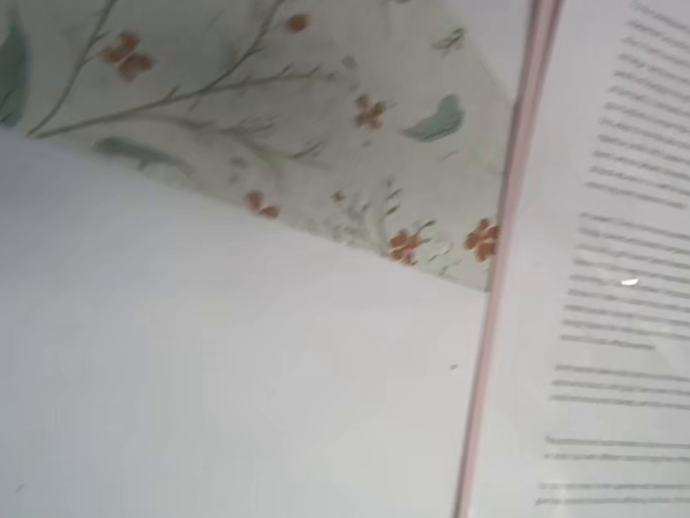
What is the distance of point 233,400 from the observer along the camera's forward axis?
0.205 metres

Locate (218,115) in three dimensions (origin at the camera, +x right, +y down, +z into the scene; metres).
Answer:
(-0.043, -0.046, 0.196)

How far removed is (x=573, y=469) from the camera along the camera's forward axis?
0.810ft

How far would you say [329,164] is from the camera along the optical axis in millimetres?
207

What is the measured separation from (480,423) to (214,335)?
0.116 metres

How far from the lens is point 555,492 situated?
0.804 feet

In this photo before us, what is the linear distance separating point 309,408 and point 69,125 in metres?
0.122

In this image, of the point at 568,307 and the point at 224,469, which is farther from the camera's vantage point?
the point at 568,307

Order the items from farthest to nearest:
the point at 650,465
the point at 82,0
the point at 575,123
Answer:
the point at 650,465 → the point at 575,123 → the point at 82,0

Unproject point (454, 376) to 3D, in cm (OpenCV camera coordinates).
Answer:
(4.6, 4.6, 22.7)

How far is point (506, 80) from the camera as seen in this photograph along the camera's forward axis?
0.726 ft

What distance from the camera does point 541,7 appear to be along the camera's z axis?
221mm

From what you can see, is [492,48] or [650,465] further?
[650,465]

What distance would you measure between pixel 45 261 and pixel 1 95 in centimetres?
4.9

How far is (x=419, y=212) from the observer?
21.7cm

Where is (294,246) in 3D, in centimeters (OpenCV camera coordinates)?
(-1.8, -0.4, 20.6)

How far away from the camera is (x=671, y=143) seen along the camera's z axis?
24.5 centimetres

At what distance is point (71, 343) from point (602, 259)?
0.699ft

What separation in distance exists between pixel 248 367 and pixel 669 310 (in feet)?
0.645

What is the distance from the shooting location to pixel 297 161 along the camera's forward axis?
0.204 meters

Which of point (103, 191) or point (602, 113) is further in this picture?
point (602, 113)

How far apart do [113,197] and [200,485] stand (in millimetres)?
100

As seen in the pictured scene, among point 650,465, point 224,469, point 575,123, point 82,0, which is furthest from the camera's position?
point 650,465
